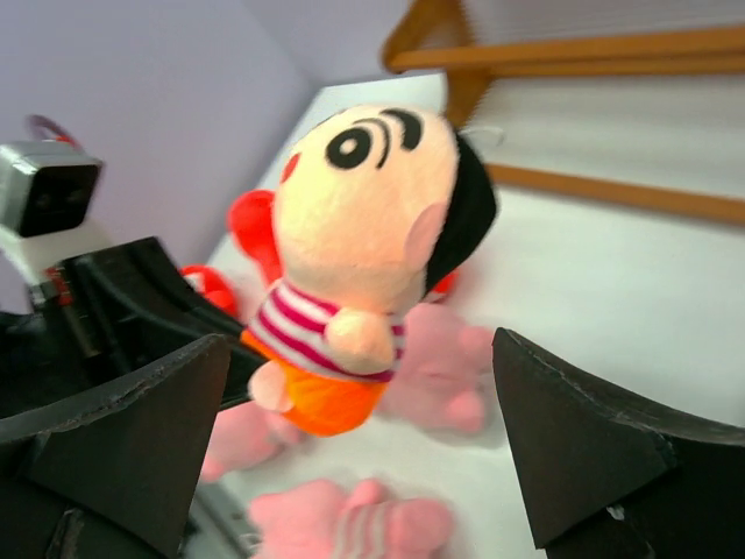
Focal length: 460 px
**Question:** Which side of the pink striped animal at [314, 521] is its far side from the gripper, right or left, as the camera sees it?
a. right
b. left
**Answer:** b

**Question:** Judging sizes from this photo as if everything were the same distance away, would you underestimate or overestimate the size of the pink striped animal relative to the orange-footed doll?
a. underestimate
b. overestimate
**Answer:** a

